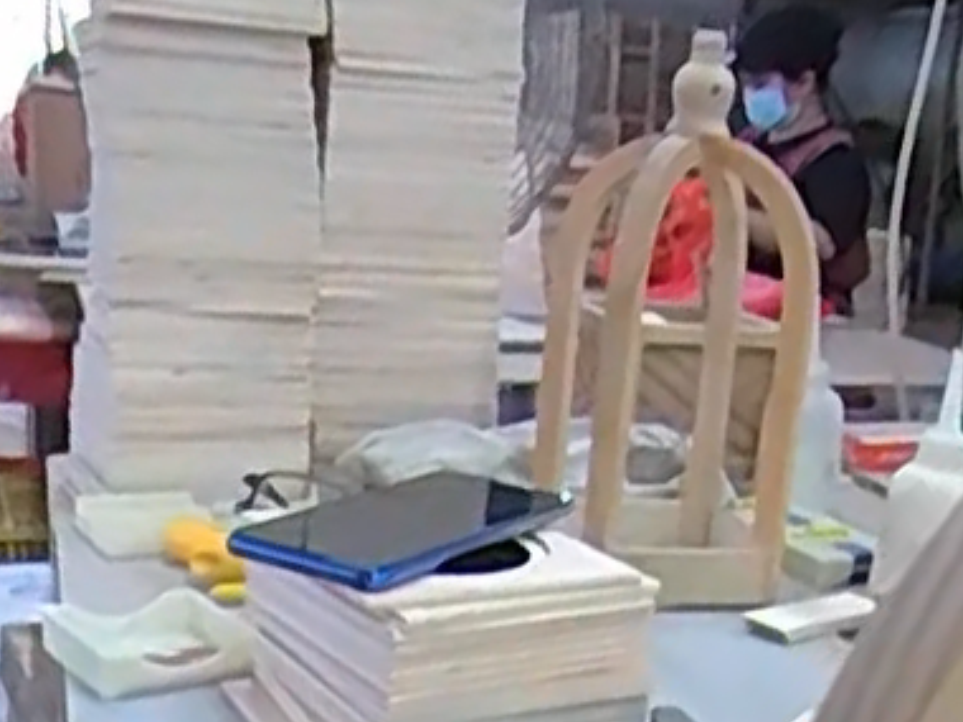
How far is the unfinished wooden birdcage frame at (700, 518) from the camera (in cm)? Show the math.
Edge pixels: (704, 28), (664, 608)
Physical size ≈ 33.8 cm
Apparent size = √((704 − 664)² + (608 − 28)²) = 581 px
Focal length ≈ 1530 px
Distance from the camera = focal length × physical size ÷ apparent size = 1530 × 33.8 ÷ 581 = 89.0 cm
